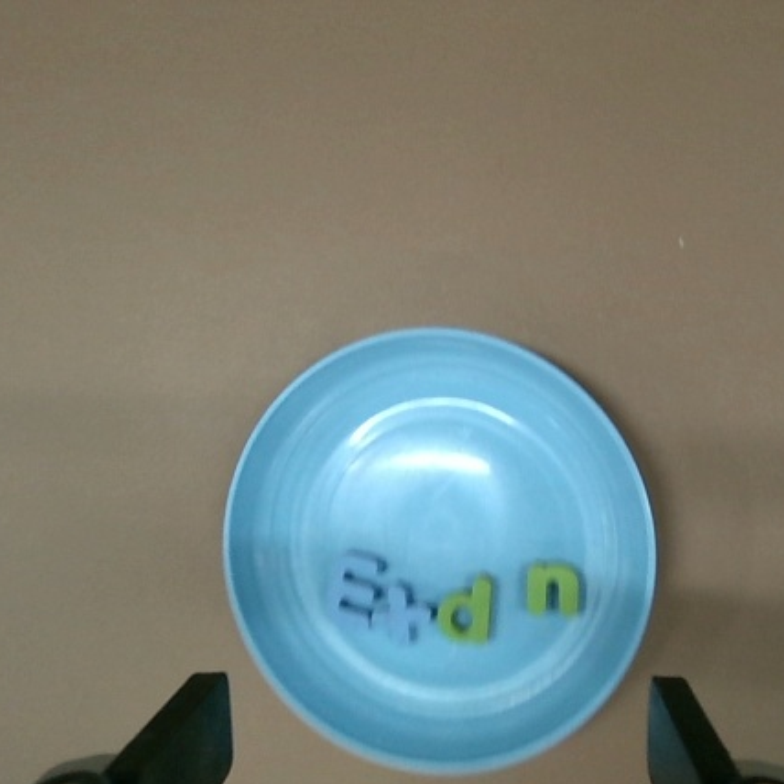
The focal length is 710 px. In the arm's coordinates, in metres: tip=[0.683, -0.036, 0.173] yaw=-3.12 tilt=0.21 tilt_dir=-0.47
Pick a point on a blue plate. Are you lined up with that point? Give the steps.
Blue plate: pixel (315, 458)
Spot straight below the gripper: (530, 586)
Gap right in the picture ~ -0.103 m
Gap up in the picture ~ 0.061 m
Picture right, in the arm's axes = (cos(yaw), sin(yaw)) = (cos(-3.12), sin(-3.12)) = (-1.000, -0.022)
Picture up, in the arm's axes = (-sin(yaw), cos(yaw)) = (0.022, -1.000)
Move = gap right * picture right + gap up * picture up = -0.103 * (-1.000, -0.022) + 0.061 * (0.022, -1.000) = (0.104, -0.059) m
New position = tip + move = (0.683, -0.036) + (0.104, -0.059) = (0.787, -0.095) m
Distance to move = sqrt(0.104**2 + (-0.059)**2) = 0.120 m
Lined up (within 0.02 m)? 0.120 >= 0.02, so no
